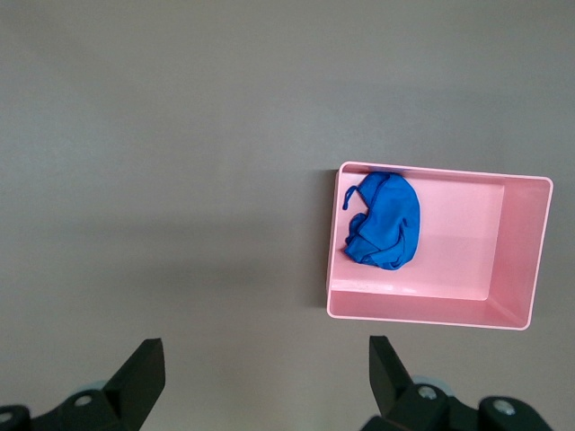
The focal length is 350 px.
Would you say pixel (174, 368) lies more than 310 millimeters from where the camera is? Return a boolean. true
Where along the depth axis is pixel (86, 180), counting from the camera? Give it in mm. 620 millimeters
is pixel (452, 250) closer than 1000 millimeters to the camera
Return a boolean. true
